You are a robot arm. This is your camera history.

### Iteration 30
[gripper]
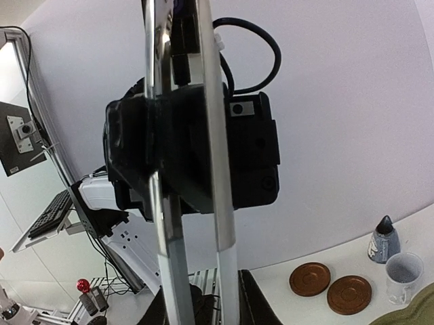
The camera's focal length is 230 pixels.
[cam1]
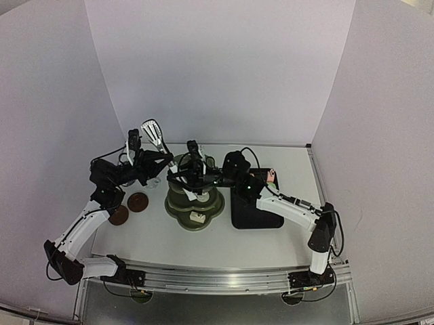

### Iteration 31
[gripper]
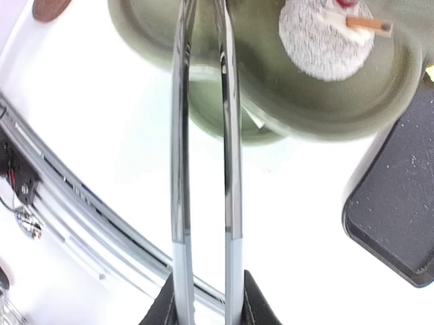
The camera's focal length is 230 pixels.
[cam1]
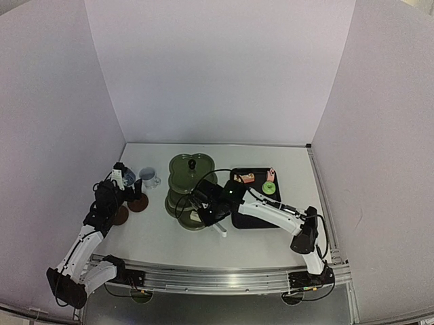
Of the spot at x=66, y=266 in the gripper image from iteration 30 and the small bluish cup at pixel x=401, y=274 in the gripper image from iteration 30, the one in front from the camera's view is the small bluish cup at pixel x=401, y=274 in the gripper image from iteration 30.
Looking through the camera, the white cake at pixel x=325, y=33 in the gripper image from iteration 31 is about 9 cm away.
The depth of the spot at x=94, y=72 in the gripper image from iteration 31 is 28 cm.
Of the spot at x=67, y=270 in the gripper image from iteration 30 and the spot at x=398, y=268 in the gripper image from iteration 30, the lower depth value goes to the spot at x=398, y=268 in the gripper image from iteration 30.
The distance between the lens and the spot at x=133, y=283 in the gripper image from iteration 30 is 69 cm.
